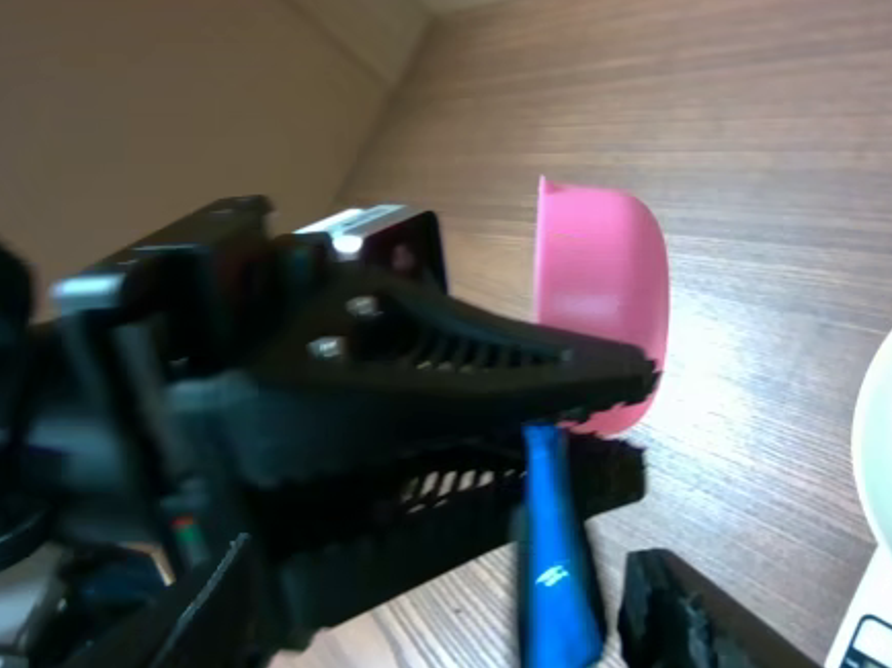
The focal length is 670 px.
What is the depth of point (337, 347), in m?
0.129
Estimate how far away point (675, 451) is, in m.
0.411
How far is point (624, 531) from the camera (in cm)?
41.4
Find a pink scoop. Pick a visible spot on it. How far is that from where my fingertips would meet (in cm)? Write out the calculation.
Where the fingertips would meet: at (447, 578), depth: about 9.5 cm
Pink scoop: at (603, 261), depth: about 15.3 cm
Ahead = object depth - fingertip depth = 15.3 - 9.5 = 5.8 cm
Right of the fingertips: about 3.6 cm
Down from the fingertips: about -5.2 cm
Total distance = sqrt(ahead^2 + right^2 + down^2) = sqrt(5.8^2 + 3.6^2 + (-5.2)^2) = 8.6 cm
